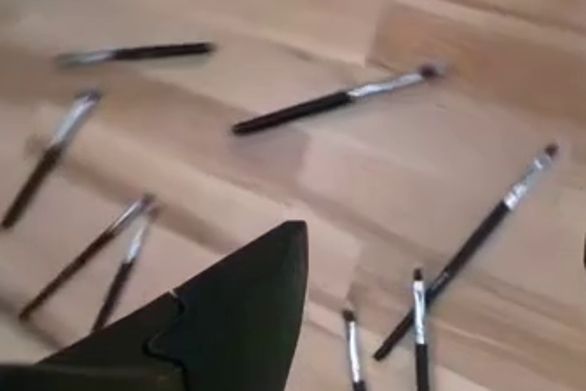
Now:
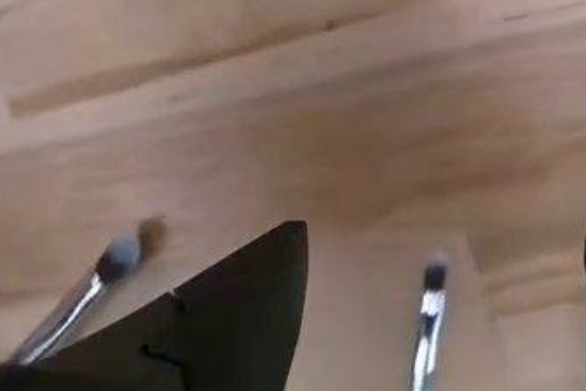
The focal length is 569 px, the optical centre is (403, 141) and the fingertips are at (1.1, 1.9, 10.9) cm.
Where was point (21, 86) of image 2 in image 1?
out of view
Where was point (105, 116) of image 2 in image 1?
[460, 14]
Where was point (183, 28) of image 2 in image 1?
out of view
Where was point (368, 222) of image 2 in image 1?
[543, 116]
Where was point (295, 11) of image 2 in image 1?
[563, 17]
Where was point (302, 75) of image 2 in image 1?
[550, 43]
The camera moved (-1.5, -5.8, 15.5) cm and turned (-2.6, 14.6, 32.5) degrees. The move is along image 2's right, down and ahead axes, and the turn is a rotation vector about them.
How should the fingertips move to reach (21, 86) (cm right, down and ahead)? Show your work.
Same point in image 1: out of view, so can't triangulate
Depth ~ 13.5 cm
Right of the camera = (x - centre x) * depth / focal length = (21 - 403) * 13.5 / 569 = -9.1 cm
Down from the camera = (y - centre y) * depth / focal length = (86 - 141) * 13.5 / 569 = -1.3 cm
Offset = (right, down, depth) - fingertips = (-9.1, -1.3, 13.5) - (1.1, 1.9, 10.9) = (-10.2, -3.2, 2.6) cm
Between the fingers? no
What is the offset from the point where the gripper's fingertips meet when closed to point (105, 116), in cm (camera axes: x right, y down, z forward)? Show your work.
Same point in image 1: (460, 14)
Lens distortion: small
With the camera's turn undone = (460, 14) rotated by (2.6, -14.6, -32.5) degrees = (234, 15)
Shift in x = 234 - 105 = 129 px
Pixels from centre = 234 - 403 = -169 px
Depth = (focal length * move right - pixels from centre * move ahead) / shift = (569 * (-1.5) - (-169) * 15.5) / 129 = (-853.5 - (-2619.5)) / 129 = 1766 / 129 = 13.7 cm
Right of the camera = (x - centre x) * depth / focal length = (105 - 403) * 13.7 / 569 = -7.2 cm
Down from the camera = (y - centre y) * depth / focal length = (116 - 141) * 13.7 / 569 = -0.6 cm
Offset = (right, down, depth) - fingertips = (-7.2, -0.6, 13.7) - (1.1, 1.9, 10.9) = (-8.3, -2.5, 2.8) cm
Between the fingers? no
